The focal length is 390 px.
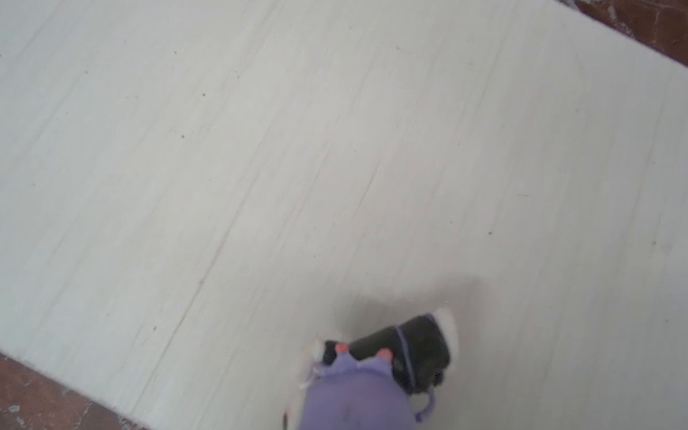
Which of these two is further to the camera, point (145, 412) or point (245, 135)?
point (245, 135)

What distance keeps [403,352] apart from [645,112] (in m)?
0.14

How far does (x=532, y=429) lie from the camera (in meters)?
0.12

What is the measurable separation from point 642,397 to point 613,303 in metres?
0.03

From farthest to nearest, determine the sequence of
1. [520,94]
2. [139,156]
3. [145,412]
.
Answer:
[520,94] > [139,156] > [145,412]

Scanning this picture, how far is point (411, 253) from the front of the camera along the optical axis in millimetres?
131

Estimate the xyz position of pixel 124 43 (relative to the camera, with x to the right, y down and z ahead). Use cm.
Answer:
(-7.7, -5.6, 13.9)

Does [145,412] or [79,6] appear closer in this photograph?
[145,412]

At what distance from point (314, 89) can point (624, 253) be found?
12.4 centimetres

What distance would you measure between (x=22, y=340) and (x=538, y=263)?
0.16 metres

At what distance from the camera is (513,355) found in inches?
4.94

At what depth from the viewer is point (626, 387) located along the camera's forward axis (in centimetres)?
12.7

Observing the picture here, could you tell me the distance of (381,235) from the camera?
13.1 centimetres

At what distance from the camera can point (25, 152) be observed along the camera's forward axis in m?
0.12

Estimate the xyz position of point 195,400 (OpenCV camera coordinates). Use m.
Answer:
(-0.044, 0.051, 0.110)

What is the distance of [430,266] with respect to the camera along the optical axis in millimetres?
130

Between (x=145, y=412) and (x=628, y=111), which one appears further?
(x=628, y=111)

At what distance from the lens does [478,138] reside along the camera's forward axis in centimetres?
14.7

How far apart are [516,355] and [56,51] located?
0.18 meters

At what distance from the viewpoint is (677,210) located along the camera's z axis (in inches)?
5.87

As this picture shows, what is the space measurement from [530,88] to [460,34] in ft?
0.11

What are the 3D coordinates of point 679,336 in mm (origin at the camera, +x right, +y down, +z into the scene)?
(116, 40, 135)

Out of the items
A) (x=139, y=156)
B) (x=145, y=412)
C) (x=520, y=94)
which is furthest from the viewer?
(x=520, y=94)
